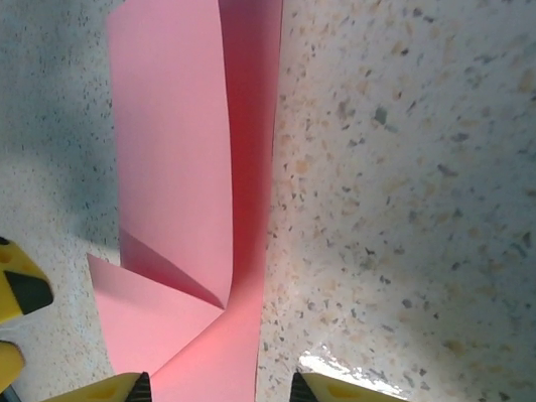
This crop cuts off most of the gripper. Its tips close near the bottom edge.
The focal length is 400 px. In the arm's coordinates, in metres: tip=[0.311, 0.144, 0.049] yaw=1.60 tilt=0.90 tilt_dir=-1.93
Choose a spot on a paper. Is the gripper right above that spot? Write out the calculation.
Paper: at (194, 64)
Where the gripper would land: (325, 344)
Error right in the picture ≈ -0.059 m
Error up in the picture ≈ 0.093 m
Picture right, in the arm's axes = (cos(yaw), sin(yaw)) = (cos(1.60), sin(1.60)) = (-0.029, 1.000)
Picture up, in the arm's axes = (-sin(yaw), cos(yaw)) = (-1.000, -0.029)
Move = error right × picture right + error up × picture up = -0.059 × (-0.029, 1.000) + 0.093 × (-1.000, -0.029) = (-0.091, -0.062) m
Target = tip + move = (0.311, 0.144) + (-0.091, -0.062) = (0.220, 0.082) m
Distance to move = √((-0.091)² + (-0.062)²) = 0.110 m
Lined up (within 0.02 m)? 0.110 ≥ 0.02, so no
